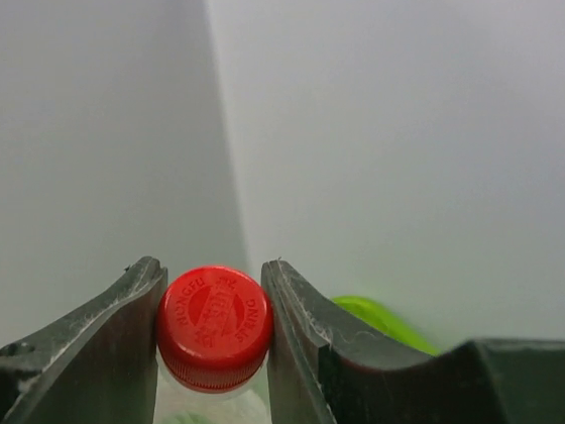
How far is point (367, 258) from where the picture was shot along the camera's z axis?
21.61 inches

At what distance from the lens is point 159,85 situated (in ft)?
2.005

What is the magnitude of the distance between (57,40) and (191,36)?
0.638ft

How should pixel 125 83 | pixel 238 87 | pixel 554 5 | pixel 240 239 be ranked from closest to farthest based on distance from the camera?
1. pixel 554 5
2. pixel 125 83
3. pixel 238 87
4. pixel 240 239

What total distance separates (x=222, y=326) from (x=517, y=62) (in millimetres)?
363

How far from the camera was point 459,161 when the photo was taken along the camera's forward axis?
1.407 ft

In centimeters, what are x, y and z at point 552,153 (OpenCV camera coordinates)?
(21.0, -4.6, 37.3)

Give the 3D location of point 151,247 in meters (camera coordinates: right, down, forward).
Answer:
(-0.193, 0.053, 0.628)

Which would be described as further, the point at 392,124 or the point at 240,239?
the point at 240,239

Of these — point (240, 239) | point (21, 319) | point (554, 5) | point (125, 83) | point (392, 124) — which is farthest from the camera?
point (240, 239)

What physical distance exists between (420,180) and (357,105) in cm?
10.8

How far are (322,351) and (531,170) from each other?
374mm

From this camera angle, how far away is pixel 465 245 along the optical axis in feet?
1.460

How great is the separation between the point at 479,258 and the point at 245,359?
0.383m

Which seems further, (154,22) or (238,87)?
(238,87)

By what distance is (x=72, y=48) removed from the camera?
53.0cm

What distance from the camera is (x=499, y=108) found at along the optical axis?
15.42 inches

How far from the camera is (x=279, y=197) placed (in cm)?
64.6

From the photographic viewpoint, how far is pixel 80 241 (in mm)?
561

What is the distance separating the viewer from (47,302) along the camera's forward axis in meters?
0.541

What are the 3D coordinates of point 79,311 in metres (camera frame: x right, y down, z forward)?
(-0.044, 0.021, 0.089)

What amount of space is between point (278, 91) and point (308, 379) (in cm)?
54.5

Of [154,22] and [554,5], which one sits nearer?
[554,5]
